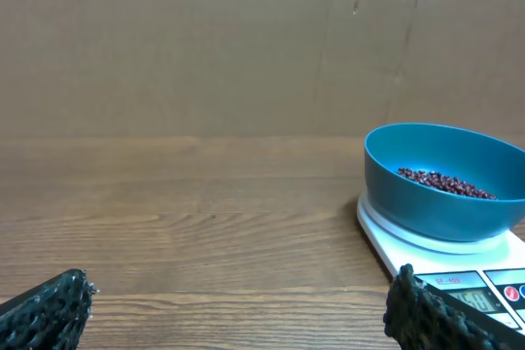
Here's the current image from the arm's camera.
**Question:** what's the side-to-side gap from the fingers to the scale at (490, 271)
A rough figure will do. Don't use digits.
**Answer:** right by twenty-three centimetres

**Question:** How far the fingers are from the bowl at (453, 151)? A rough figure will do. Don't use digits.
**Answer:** thirty-nine centimetres

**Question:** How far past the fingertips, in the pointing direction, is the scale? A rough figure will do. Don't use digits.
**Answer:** fifteen centimetres

